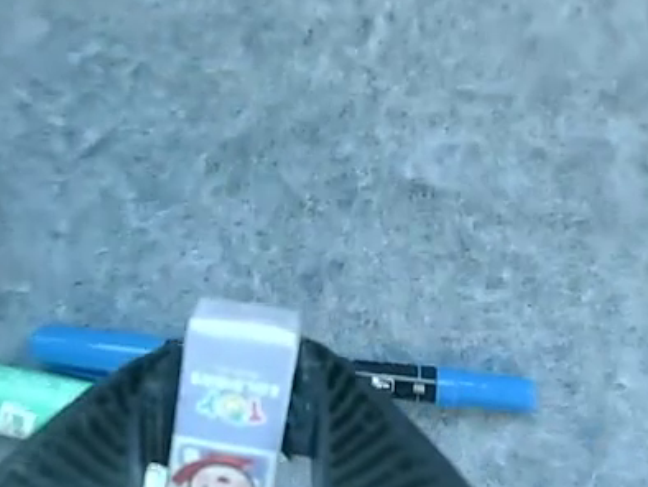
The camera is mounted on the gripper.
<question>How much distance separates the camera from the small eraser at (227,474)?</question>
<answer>0.114 metres</answer>
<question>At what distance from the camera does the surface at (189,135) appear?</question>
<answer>0.203 metres</answer>
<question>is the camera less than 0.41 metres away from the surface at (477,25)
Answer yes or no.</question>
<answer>yes</answer>
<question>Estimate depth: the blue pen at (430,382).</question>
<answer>0.198 metres</answer>
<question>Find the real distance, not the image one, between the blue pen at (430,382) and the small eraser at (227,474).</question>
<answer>0.094 metres</answer>
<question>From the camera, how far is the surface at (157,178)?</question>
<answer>0.207 metres</answer>
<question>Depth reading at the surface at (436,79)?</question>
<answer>0.194 metres</answer>
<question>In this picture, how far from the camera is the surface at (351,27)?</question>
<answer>0.194 metres</answer>
